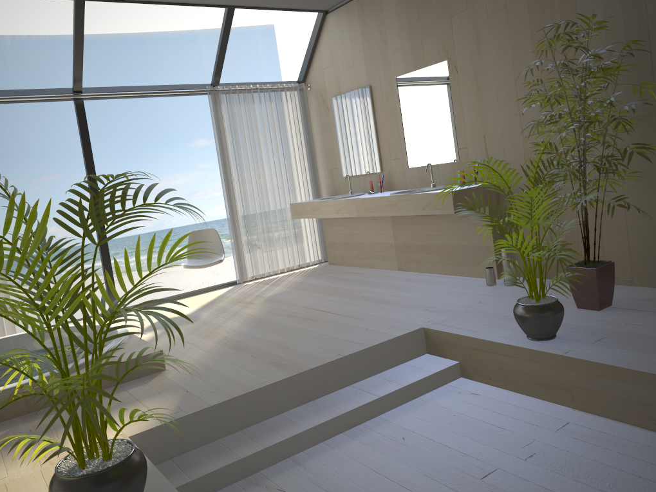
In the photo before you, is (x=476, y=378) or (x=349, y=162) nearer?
(x=476, y=378)

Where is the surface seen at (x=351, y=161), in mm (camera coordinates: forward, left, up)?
(6064, -248, 908)

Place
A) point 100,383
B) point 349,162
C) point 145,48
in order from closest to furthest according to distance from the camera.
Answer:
point 100,383 < point 349,162 < point 145,48

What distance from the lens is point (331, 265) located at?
6504 mm

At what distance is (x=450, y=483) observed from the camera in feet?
7.73

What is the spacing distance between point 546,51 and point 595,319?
1651 millimetres

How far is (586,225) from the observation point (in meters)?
3.47

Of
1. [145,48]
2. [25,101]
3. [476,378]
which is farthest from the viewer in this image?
[145,48]

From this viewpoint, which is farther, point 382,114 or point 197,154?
point 197,154

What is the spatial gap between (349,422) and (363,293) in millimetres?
1924

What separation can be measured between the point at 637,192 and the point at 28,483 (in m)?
3.71

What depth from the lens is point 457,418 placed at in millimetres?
2911

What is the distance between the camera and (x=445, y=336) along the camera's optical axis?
3463mm

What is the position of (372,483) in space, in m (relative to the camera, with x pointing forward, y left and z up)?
(2.44, -0.19, -0.99)

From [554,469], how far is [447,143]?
316 cm

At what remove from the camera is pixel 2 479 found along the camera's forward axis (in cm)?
238

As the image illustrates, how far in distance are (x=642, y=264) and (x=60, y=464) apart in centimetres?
353

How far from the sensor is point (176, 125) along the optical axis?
1561 cm

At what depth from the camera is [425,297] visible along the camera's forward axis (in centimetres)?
439

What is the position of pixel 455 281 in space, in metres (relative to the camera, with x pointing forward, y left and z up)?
(4.76, -1.06, -0.29)

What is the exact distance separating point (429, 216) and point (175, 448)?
3.12 metres

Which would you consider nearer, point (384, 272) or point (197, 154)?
point (384, 272)

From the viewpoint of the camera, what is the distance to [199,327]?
14.7 ft
